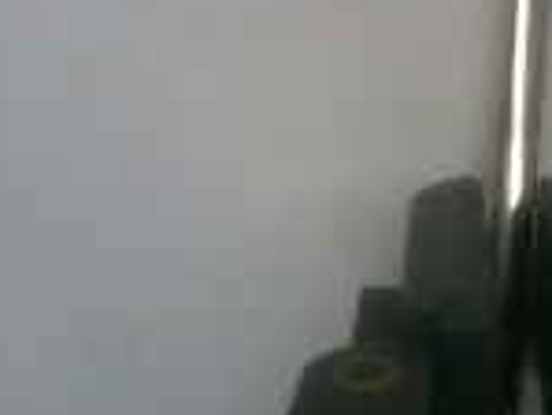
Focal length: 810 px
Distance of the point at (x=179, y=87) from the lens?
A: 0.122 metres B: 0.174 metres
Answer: A
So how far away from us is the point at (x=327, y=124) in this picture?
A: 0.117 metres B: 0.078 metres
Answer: A
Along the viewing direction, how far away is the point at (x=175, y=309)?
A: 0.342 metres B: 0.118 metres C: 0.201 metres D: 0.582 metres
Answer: B
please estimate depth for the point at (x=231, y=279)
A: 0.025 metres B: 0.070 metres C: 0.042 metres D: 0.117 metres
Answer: D
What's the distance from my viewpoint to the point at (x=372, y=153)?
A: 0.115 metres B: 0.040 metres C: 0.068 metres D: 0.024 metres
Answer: A
